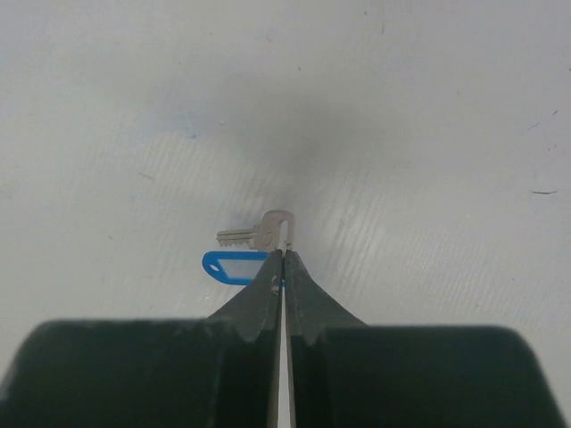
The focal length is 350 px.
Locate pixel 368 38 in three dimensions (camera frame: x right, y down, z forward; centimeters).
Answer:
(4.7, -10.3, 19.9)

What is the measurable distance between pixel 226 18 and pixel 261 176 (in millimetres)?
93

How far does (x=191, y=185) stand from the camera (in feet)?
0.677

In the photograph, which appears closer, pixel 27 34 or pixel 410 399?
pixel 410 399

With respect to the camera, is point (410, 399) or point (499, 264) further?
point (499, 264)

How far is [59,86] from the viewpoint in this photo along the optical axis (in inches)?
7.98

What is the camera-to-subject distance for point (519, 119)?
201 mm

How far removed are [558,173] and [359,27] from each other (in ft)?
0.476

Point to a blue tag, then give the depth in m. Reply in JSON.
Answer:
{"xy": [234, 266], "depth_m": 0.204}

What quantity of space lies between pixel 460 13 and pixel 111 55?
8.00 inches

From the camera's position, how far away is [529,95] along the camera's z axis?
0.655 ft

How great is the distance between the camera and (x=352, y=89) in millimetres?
201

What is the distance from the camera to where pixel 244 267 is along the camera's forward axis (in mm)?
203

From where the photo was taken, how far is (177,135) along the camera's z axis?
204 mm

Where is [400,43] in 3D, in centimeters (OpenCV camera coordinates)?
(6.5, -10.1, 19.8)

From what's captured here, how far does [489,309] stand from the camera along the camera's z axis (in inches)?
8.26

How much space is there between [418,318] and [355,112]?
129mm
